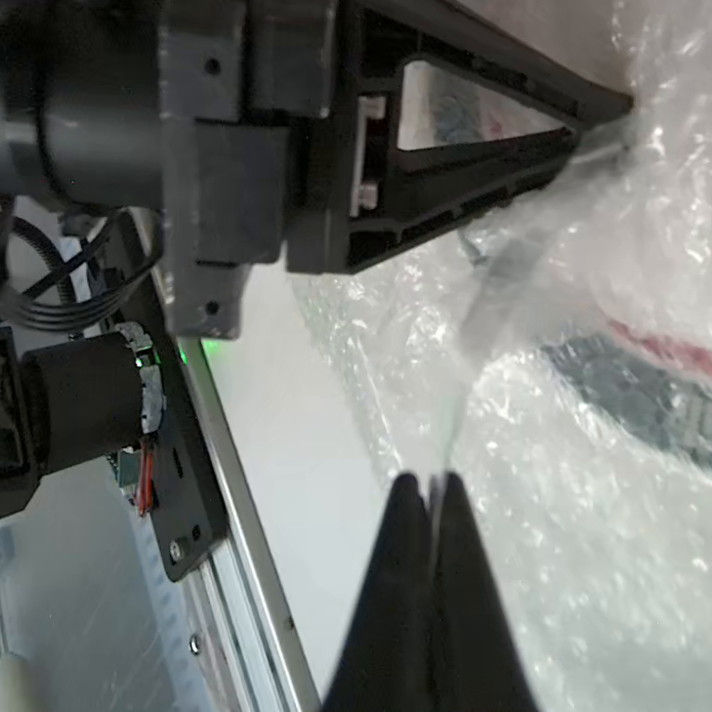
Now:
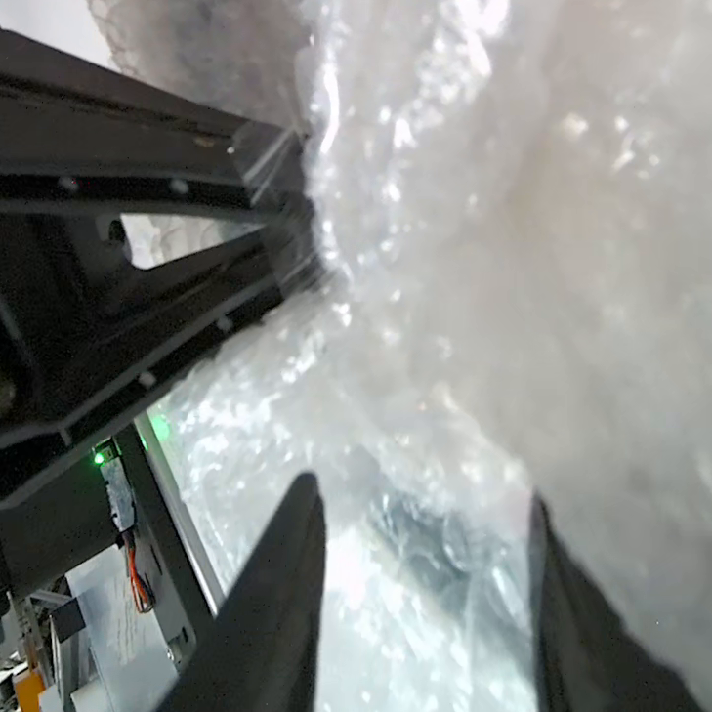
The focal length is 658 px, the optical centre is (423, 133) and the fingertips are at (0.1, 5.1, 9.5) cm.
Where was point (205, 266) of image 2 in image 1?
[490, 150]
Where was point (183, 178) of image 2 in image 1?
[535, 80]
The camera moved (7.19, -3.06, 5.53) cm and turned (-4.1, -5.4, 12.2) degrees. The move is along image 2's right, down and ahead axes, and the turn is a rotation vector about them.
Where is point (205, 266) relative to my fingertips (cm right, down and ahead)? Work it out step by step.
In image 1: (490, 150)
Lens distortion: small
Corrected for the turn = (490, 150) rotated by (4.1, 5.4, -12.2) degrees = (550, 82)
Disparity in x = 550 - 205 = 345 px
Pixels from centre = 550 - 423 = 127 px
Depth = (focal length × move right - pixels from centre × move ahead) / disparity = (658 × 7.19 - 127 × 5.53) / 345 = (4731.02 - 702.31) / 345 = 4028.71 / 345 = 11.7 cm
Right of the camera ≈ -3.9 cm
Down from the camera ≈ 2.2 cm
From the fingertips = (right, down, depth) - fingertips = (-3.9, 2.2, 11.7) - (0.1, 5.1, 9.5) = (-4.0, -2.9, 2.2) cm
Would the fingertips close on that exact spot? no
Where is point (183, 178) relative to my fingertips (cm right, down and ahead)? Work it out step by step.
In image 1: (535, 80)
Lens distortion: small
Corrected for the turn = (535, 80) rotated by (4.1, 5.4, -12.2) degrees = (582, 1)
Disparity in x = 582 - 183 = 399 px
Pixels from centre = 582 - 423 = 159 px
Depth = (focal length × move right - pixels from centre × move ahead) / disparity = (658 × 7.19 - 159 × 5.53) / 399 = (4731.02 - 879.27) / 399 = 3851.75 / 399 = 9.7 cm
Right of the camera = (x - centre x) × depth / focal length = (183 - 423) × 9.7 / 658 = -3.5 cm
Down from the camera = (y - centre y) × depth / focal length = (178 - 133) × 9.7 / 658 = 0.7 cm
From the fingertips = (right, down, depth) - fingertips = (-3.5, 0.7, 9.7) - (0.1, 5.1, 9.5) = (-3.6, -4.4, 0.2) cm
Would the fingertips close on that exact spot? no
